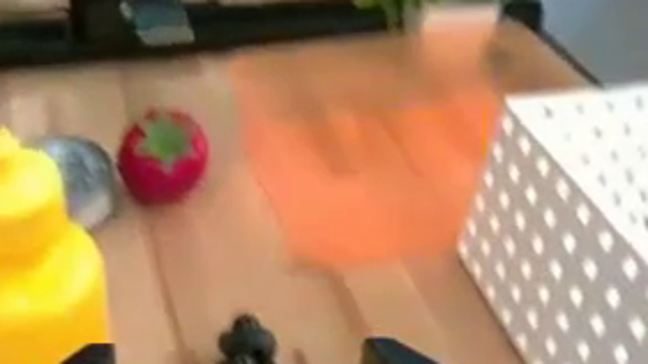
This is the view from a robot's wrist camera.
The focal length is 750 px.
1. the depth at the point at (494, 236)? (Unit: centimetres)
Around 48.9 cm
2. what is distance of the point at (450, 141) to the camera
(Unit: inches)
Around 25.5 in
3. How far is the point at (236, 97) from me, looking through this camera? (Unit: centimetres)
Around 67.0 cm
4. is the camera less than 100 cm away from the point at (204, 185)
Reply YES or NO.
YES
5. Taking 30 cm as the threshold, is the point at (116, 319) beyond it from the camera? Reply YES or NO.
YES
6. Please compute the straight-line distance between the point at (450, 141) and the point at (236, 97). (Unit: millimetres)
Around 185 mm
